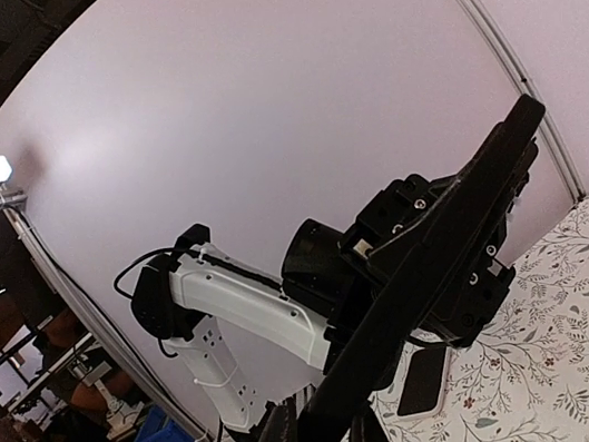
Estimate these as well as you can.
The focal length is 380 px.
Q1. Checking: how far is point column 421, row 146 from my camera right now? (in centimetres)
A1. 68.2 cm

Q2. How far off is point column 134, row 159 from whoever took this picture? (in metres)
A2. 0.689 m

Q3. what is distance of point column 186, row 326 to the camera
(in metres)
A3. 0.424 m

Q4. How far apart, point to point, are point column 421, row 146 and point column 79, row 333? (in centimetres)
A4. 98.7 cm

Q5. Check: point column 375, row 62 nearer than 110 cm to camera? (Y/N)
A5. Y

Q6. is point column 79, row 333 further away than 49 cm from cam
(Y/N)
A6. Y

